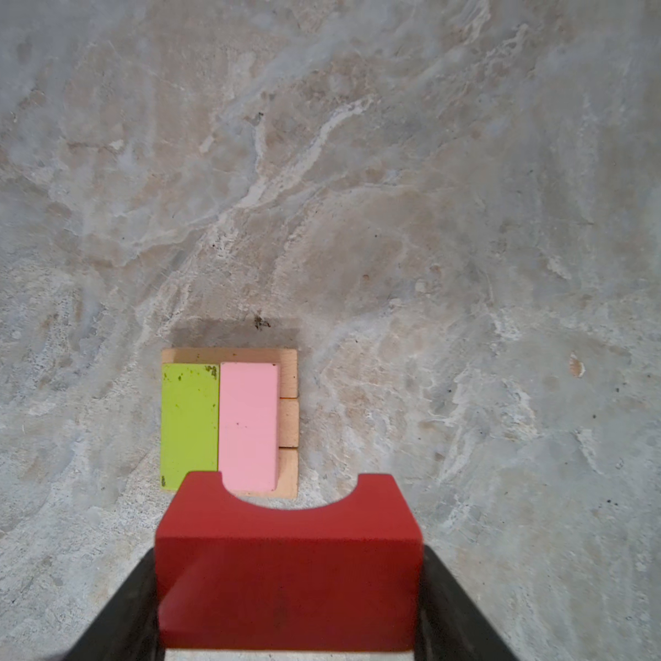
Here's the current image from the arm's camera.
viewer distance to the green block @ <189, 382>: 19 cm
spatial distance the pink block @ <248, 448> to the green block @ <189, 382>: 4 cm
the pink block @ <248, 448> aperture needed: 3 cm
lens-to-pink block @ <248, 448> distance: 19 cm
